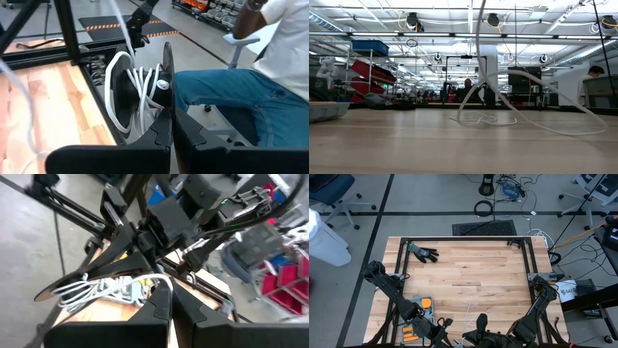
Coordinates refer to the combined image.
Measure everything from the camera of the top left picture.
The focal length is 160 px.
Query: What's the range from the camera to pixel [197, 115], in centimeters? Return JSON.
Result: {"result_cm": 140.8}
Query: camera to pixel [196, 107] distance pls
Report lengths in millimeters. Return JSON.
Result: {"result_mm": 1472}
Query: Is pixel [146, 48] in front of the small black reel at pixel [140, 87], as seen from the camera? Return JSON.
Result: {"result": false}
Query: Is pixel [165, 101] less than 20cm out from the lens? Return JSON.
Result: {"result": true}
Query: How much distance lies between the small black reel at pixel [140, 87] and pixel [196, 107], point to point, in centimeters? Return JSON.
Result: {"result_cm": 142.2}
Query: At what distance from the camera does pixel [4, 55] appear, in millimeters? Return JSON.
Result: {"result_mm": 471}
